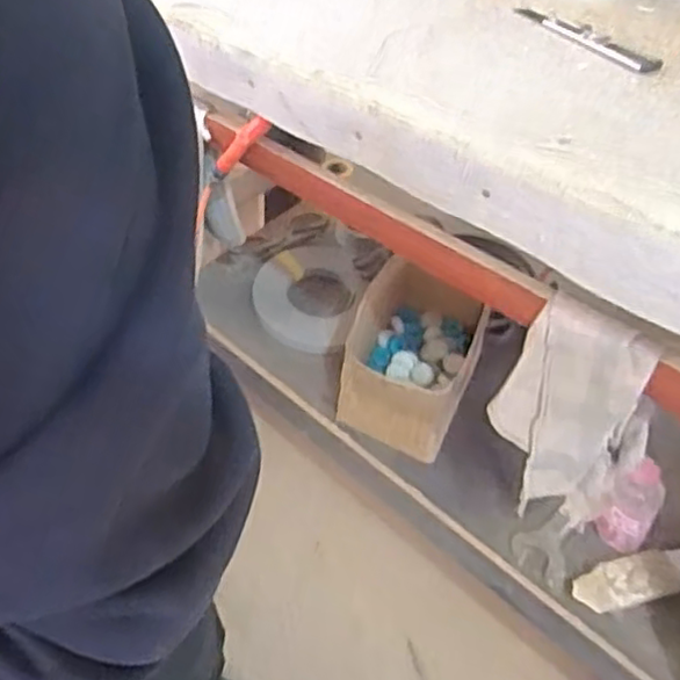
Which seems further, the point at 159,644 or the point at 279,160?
the point at 279,160

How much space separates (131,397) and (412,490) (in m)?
1.013

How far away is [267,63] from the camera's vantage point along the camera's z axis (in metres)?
0.805

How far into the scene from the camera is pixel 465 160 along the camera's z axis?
0.716m

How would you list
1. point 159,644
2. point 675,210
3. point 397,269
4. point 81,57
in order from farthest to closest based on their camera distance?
1. point 397,269
2. point 675,210
3. point 159,644
4. point 81,57

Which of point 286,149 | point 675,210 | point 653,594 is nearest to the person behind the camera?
point 675,210

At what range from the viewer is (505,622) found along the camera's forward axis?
1.368 m

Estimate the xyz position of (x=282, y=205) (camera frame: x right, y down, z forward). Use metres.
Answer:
(-0.126, -0.297, 1.557)

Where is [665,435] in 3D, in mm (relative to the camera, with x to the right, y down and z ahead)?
(484, 118, 1283)

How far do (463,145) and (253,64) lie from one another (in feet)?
0.905

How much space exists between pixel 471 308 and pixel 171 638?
1066 millimetres

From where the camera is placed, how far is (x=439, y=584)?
1.390m

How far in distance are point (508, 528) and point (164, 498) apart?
3.166 feet

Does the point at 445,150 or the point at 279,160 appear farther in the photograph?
the point at 279,160

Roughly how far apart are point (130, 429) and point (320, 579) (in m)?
1.228

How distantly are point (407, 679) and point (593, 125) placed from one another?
945 millimetres

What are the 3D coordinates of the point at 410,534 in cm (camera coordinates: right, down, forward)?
(10.6, 30.5, 142.1)

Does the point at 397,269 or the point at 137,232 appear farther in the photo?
the point at 397,269

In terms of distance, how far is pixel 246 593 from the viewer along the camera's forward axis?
1.366m

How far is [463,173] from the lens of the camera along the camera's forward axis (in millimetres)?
723

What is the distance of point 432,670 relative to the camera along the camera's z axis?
1346mm

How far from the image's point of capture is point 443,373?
1.248 metres

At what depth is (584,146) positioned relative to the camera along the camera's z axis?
2.337 ft
